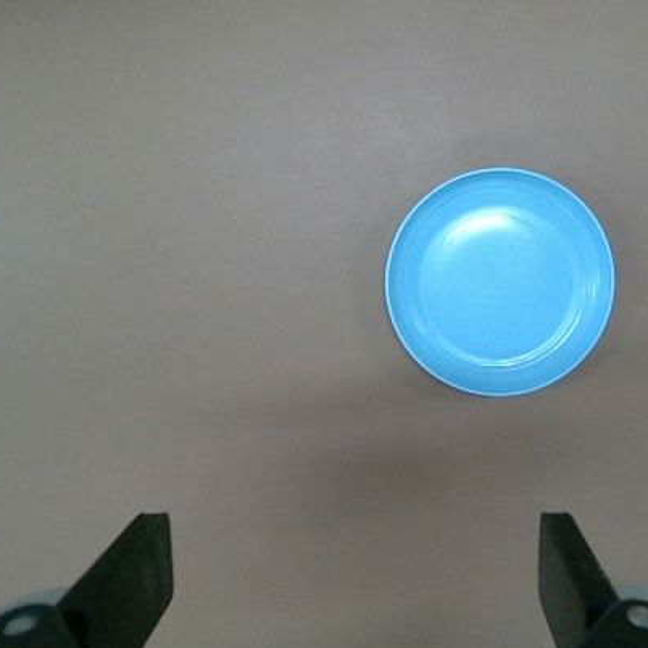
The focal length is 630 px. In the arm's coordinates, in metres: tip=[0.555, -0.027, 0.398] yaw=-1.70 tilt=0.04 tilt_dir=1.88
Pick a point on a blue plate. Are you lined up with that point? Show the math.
Blue plate: at (500, 263)
Spot straight below the gripper: (401, 316)
Error right in the image ≈ 0.088 m
Error up in the image ≈ 0.044 m
Image right, in the arm's axes = (cos(yaw), sin(yaw)) = (cos(-1.70), sin(-1.70)) = (-0.129, -0.992)
Image up, in the arm's axes = (-sin(yaw), cos(yaw)) = (0.992, -0.129)
Move = error right × image right + error up × image up = 0.088 × (-0.129, -0.992) + 0.044 × (0.992, -0.129) = (0.032, -0.093) m
Goal = tip + move = (0.555, -0.027) + (0.032, -0.093) = (0.587, -0.120) m
Length of the move = √(0.032² + (-0.093)²) = 0.098 m
Lined up (within 0.02 m)? 0.098 ≥ 0.02, so no
